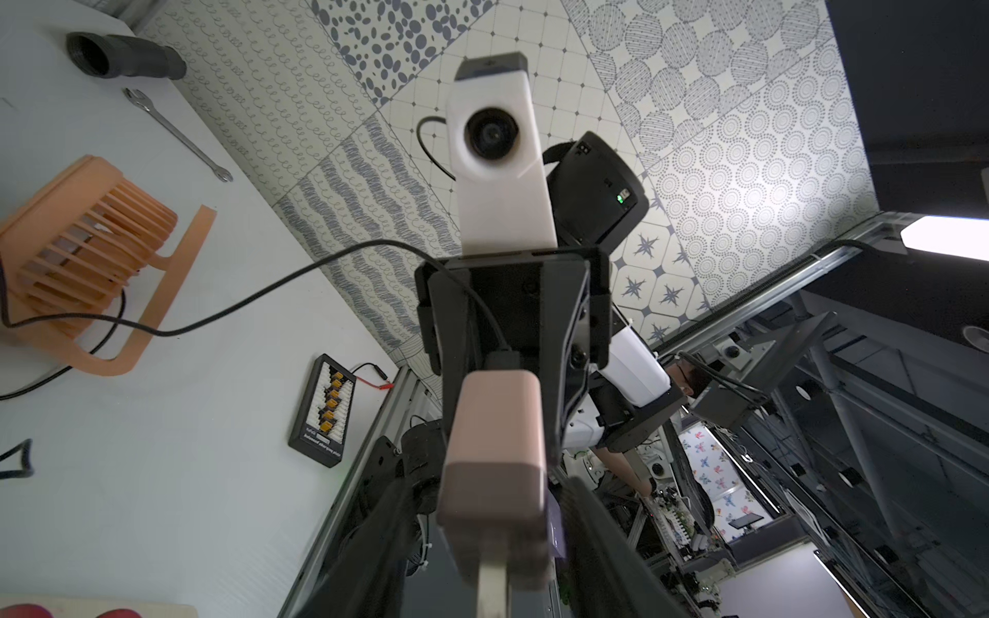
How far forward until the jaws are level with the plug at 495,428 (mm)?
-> 6 millimetres
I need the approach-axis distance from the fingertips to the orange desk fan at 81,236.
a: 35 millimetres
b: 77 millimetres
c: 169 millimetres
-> c: 169 millimetres
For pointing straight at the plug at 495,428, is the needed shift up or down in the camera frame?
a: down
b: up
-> b: up
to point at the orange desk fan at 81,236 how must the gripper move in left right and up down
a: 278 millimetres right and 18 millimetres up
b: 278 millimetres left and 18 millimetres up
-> b: 278 millimetres left and 18 millimetres up
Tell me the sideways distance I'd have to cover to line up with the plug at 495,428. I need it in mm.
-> 2 millimetres right
